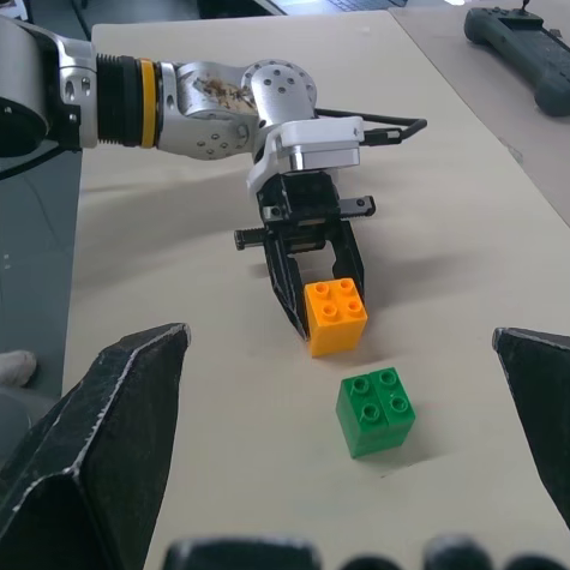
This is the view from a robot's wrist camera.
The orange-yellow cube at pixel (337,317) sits 27.3 cm from the camera.
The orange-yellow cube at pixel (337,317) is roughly 3.3 cm across.
